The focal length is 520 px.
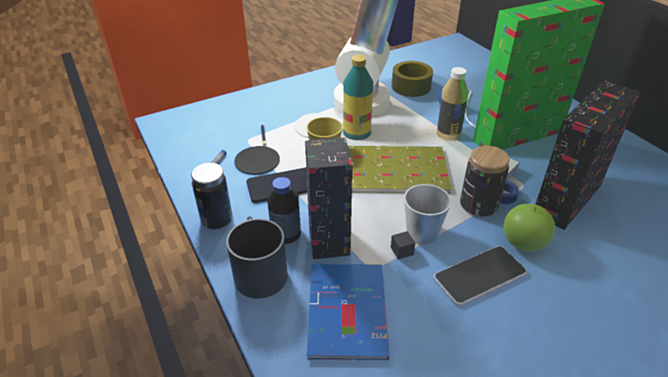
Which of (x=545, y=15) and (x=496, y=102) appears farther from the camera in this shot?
(x=496, y=102)

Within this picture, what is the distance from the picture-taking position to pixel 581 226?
97.7 cm

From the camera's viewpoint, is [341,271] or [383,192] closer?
[341,271]

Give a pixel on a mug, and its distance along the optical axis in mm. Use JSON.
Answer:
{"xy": [258, 245], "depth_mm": 898}

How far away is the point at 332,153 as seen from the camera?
0.813 metres

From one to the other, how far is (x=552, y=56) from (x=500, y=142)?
0.202m

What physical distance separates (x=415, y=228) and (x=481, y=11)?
868 millimetres

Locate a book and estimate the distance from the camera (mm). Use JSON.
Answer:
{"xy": [398, 168], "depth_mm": 1093}

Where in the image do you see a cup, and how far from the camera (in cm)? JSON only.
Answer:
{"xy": [425, 203], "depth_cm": 96.0}

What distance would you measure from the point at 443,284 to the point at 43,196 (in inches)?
69.84

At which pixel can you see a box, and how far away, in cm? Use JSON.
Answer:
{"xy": [534, 70], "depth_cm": 104.6}

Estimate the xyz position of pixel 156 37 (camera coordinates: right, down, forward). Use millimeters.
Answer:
(-715, -608, 2110)

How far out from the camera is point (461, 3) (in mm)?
1568

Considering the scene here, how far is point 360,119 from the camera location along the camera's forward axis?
1.153m

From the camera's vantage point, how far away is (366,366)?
76.0 cm

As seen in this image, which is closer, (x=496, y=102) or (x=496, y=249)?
(x=496, y=249)

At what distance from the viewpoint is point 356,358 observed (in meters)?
0.769

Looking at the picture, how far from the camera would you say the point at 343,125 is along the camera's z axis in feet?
3.907

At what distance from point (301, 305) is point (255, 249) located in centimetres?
13.2

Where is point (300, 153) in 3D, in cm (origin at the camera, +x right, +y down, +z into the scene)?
(-7.5, -7.7, 115.3)

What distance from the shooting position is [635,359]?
0.768m
